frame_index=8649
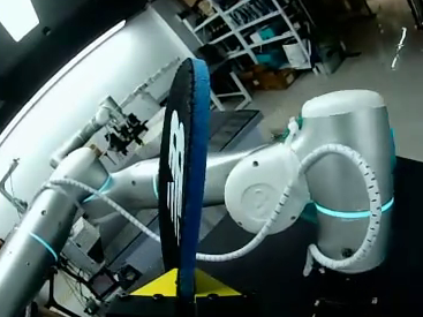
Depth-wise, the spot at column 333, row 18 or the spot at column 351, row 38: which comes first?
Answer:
The spot at column 351, row 38
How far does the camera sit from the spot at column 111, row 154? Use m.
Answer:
4.15 m
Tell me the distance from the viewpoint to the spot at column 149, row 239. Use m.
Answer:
1.22 m
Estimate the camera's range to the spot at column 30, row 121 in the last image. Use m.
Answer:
3.56 m
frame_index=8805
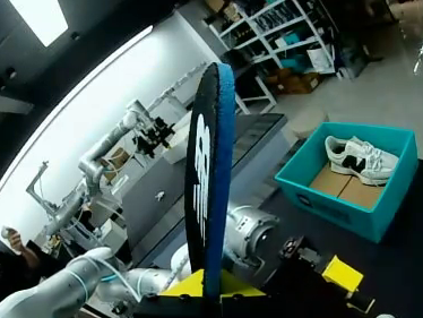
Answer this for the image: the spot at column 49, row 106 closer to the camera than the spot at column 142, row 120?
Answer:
No
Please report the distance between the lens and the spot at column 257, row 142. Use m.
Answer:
1.38 m
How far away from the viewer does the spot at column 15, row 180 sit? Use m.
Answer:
3.64 m
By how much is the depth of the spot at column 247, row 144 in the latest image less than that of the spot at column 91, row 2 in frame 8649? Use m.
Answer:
2.16 m
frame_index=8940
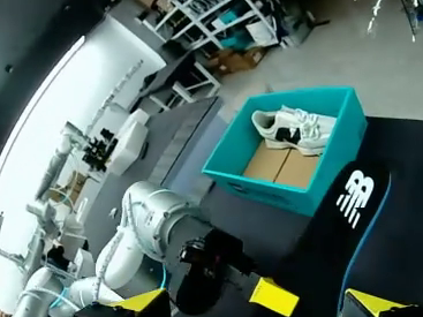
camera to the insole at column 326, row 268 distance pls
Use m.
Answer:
0.17 m
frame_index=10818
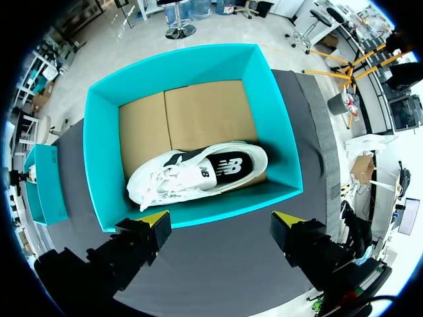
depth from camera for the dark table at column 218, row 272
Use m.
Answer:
0.32 m
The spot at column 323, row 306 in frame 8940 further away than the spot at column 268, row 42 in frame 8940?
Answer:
No
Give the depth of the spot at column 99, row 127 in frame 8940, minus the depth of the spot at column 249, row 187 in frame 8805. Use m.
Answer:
2.35 m
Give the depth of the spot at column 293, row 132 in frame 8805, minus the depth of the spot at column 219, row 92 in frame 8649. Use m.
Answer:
-2.55 m
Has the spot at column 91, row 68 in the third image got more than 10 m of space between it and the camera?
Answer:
No
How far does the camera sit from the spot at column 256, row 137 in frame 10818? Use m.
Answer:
0.33 m
